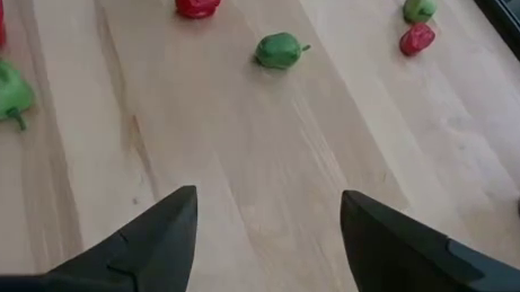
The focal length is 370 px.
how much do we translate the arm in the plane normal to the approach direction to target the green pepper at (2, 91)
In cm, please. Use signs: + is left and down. 13.9, -1.1
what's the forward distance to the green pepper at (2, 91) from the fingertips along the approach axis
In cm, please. 9.8
